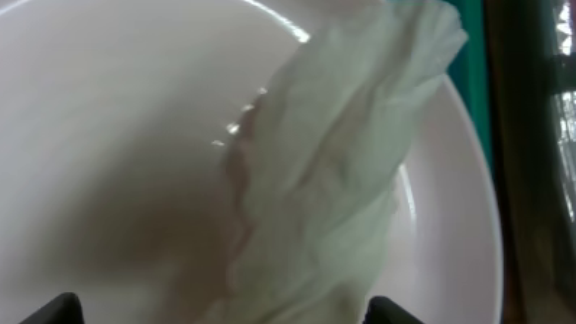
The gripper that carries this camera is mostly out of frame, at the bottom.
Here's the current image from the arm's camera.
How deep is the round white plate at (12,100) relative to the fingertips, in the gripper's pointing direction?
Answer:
~1.9 inches.
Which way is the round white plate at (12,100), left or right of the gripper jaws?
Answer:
Left.
